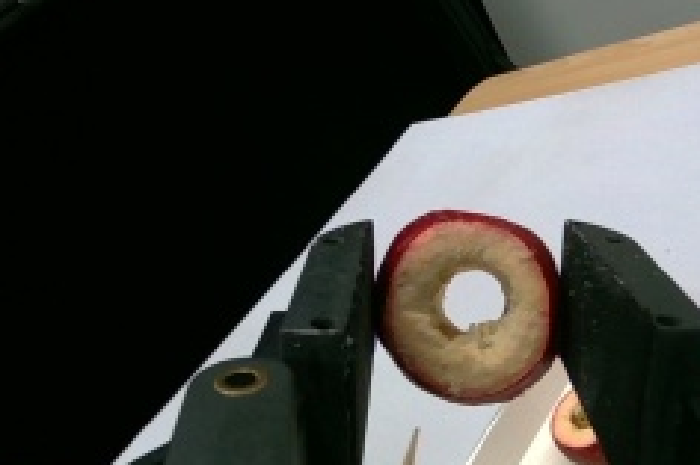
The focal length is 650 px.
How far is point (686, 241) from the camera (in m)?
0.292
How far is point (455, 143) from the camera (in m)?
0.538
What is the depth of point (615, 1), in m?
1.621
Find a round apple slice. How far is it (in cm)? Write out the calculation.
Pixel: (473, 362)
Edges: (467, 211), (467, 401)
Size in the image = 401 - 211 = 190 px
Real size ≈ 2.4 cm
Depth = focal length · real size / size in the image = 650 · 2.4 / 190 = 8.2 cm
